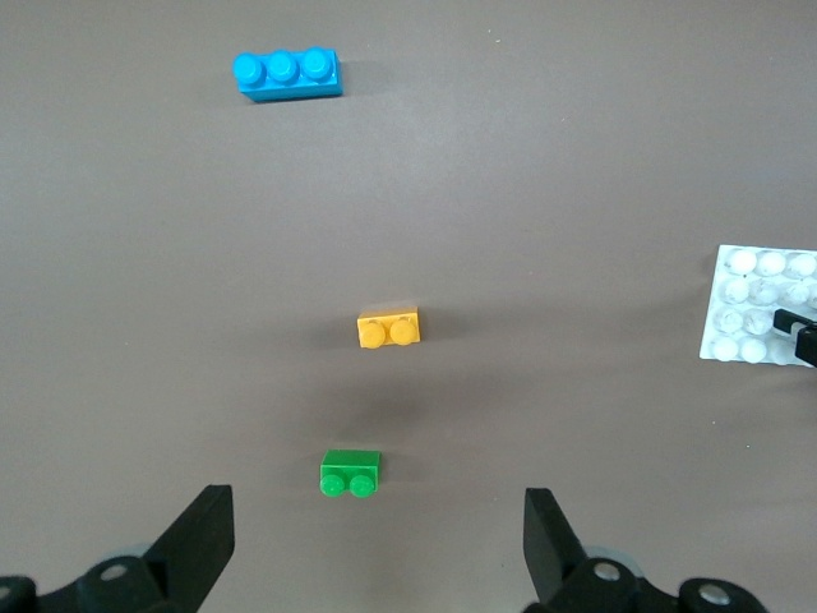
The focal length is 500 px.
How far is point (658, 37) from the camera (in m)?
0.49
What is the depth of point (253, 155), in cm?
51.3
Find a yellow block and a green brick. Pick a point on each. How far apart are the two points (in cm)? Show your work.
Yellow block: pixel (396, 326), depth ~ 50.8 cm
Green brick: pixel (347, 469), depth ~ 54.5 cm
Offset in the image plane ~ 16.8 cm
Depth offset = 54.5 - 50.8 = 3.7 cm
Straight-line distance = sqrt(offset in the image plane**2 + depth offset**2) = sqrt(16.8**2 + 3.7**2) = 17.2 cm
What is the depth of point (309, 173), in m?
0.52
